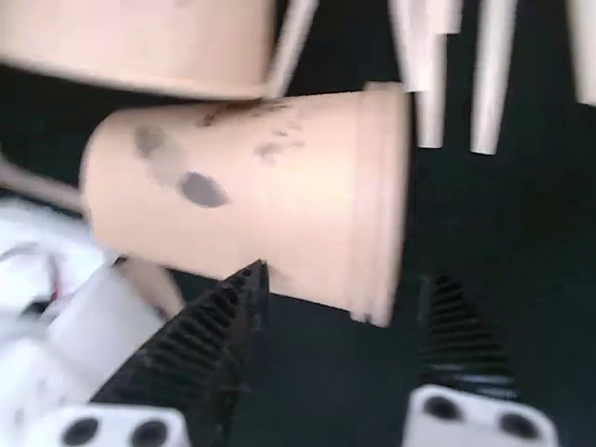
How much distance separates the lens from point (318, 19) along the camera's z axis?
0.454ft

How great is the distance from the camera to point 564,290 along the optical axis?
184 millimetres

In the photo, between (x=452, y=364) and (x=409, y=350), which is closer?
(x=452, y=364)

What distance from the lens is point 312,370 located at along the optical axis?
0.218m

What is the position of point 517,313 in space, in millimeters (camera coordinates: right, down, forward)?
(101, 43, 191)

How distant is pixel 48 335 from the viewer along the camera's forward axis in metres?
0.174

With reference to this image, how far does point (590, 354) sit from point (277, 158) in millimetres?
183

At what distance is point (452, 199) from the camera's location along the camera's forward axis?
0.167 meters

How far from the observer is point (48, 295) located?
0.639 feet

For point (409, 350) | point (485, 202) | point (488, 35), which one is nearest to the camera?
point (488, 35)

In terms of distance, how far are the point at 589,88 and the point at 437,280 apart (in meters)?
0.091

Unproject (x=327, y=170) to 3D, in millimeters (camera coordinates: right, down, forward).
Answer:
(10, -14, 123)

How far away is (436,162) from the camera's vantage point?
160 millimetres

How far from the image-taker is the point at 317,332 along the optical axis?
20.5 cm

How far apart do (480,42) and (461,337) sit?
0.098m

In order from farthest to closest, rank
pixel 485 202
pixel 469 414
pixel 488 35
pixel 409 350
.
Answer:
pixel 409 350 > pixel 485 202 > pixel 488 35 > pixel 469 414

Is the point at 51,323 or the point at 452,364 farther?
the point at 51,323

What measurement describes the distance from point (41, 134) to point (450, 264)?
176mm

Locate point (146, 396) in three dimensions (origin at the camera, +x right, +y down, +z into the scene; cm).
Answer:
(-2.9, 3.6, 8.5)

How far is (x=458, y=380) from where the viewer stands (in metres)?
0.086

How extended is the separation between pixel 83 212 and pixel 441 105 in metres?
0.151

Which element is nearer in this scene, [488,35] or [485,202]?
[488,35]

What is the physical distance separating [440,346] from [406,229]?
0.086 meters
